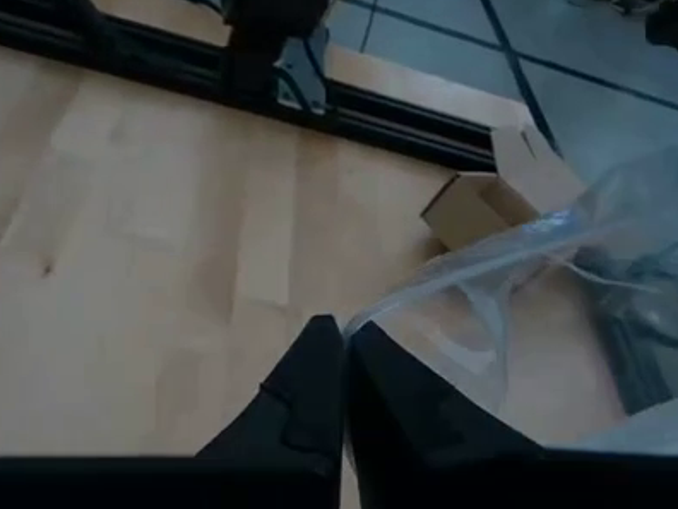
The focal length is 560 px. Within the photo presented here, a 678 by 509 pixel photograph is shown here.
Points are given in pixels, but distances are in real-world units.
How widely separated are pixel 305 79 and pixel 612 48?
3271mm

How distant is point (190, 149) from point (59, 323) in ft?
0.69

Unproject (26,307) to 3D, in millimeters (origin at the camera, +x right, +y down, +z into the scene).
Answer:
(-208, 36, 350)

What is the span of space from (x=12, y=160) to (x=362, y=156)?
33.2cm

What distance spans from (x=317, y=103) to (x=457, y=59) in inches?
85.29

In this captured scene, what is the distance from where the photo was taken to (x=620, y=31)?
11.561 feet

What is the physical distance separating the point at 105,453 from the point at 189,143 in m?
0.29

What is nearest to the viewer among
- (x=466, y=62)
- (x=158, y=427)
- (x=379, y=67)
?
(x=158, y=427)

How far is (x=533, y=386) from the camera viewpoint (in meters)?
0.48

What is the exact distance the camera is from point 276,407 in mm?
68

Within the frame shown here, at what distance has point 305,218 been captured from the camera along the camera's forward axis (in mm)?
500

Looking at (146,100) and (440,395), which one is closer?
(440,395)

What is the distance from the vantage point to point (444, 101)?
711 millimetres

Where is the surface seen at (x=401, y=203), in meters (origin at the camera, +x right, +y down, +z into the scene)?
(0.060, -0.051, 0.563)

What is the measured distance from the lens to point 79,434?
31.7 centimetres

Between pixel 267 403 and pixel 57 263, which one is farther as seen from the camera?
pixel 57 263

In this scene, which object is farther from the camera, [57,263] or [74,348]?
[57,263]

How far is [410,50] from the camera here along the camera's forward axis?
7.968ft

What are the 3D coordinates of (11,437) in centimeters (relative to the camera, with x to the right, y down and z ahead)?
(-18.8, 10.6, 30.1)

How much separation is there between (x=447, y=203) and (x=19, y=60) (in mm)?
415

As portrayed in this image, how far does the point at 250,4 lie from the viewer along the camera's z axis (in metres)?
0.47

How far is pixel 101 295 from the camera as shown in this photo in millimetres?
377

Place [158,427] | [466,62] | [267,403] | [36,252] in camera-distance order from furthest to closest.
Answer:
[466,62], [36,252], [158,427], [267,403]
